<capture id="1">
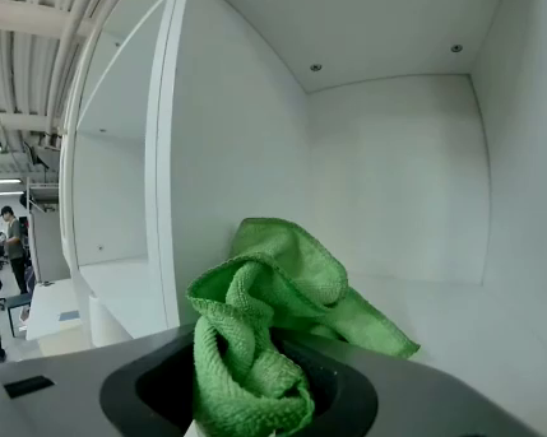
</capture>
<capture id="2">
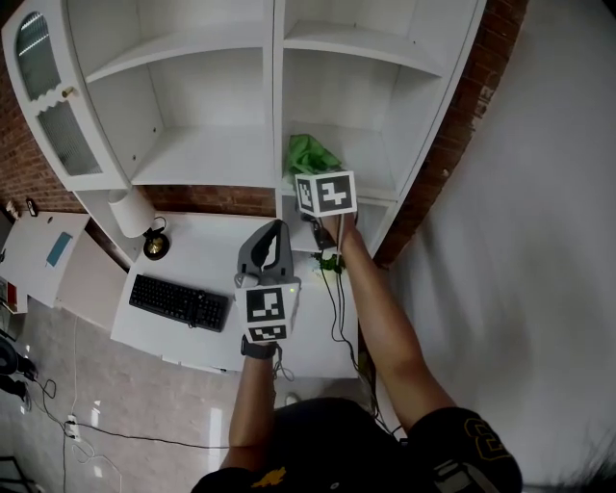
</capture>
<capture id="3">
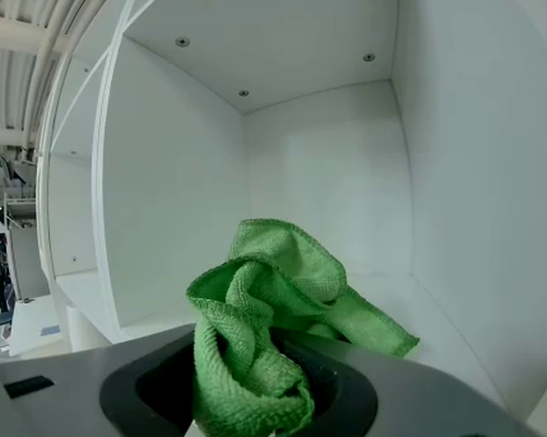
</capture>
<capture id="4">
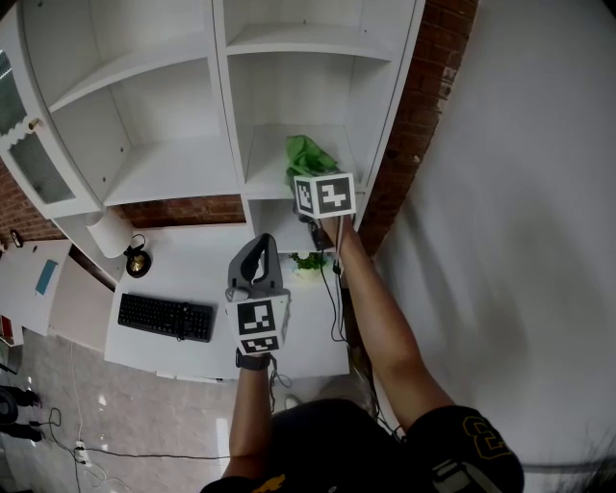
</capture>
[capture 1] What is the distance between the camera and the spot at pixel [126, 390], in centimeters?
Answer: About 3.4 cm
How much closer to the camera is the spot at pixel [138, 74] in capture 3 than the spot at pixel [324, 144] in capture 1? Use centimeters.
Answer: 14.2 cm
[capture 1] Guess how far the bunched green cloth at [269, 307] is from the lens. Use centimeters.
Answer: About 9.5 cm
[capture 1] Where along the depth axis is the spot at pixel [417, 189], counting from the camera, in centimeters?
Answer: About 23.0 cm
